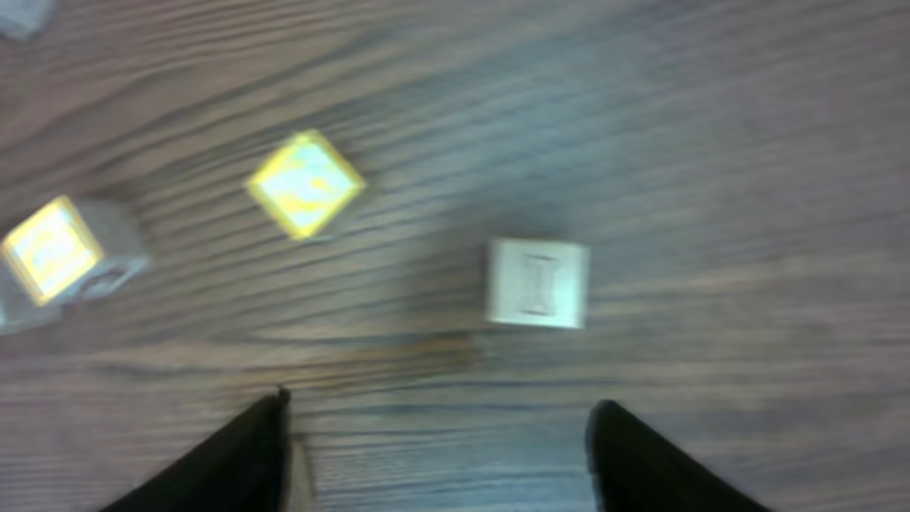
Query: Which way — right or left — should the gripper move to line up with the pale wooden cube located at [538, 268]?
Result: Right
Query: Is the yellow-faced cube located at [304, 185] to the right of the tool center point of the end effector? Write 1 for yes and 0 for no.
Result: 0
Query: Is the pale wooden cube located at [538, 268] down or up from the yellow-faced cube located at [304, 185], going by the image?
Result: Down
